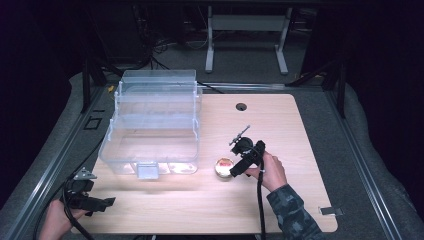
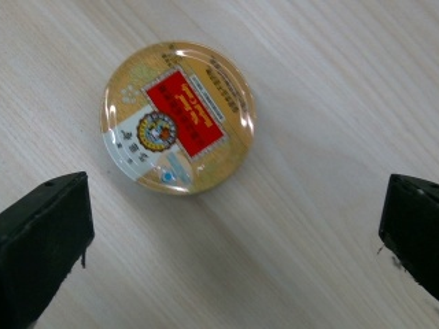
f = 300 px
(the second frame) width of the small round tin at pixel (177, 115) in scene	2.6 in
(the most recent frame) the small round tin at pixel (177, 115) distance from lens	5.1 in
